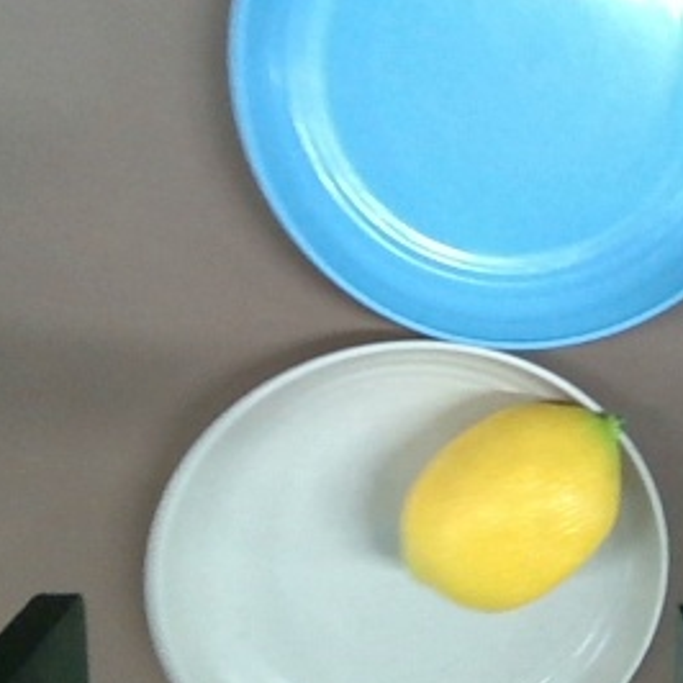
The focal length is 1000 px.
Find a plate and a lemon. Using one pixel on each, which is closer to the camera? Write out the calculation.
Plate: pixel (260, 679), depth: about 39.0 cm
Lemon: pixel (512, 504), depth: about 33.1 cm
Compare the depths: 33.1 < 39.0
Closer: lemon
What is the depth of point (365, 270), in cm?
34.5
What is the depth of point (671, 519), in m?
0.40
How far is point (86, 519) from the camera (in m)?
0.38
